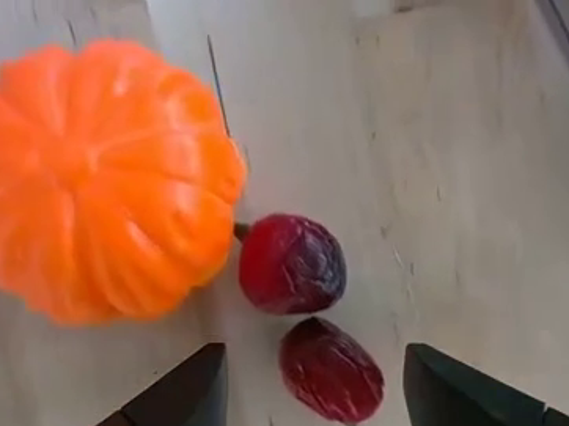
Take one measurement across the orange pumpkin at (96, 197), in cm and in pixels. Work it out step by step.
Physical size: about 4.6 cm
Edges: (83, 48), (107, 320)
Size in the image = sqrt((107 - 83)^2 + (320 - 48)^2) = 273 px
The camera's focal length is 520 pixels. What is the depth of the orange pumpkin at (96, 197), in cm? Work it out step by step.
Distance = focal length * physical size / size in the image = 520 * 4.6 / 273 = 8.8 cm
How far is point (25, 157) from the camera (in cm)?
7.9
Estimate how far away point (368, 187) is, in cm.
12.1
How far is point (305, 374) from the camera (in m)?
0.11
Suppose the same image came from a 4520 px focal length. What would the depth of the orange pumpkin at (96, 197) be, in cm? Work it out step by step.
Distance = focal length * physical size / size in the image = 4520 * 4.6 / 273 = 76.2 cm
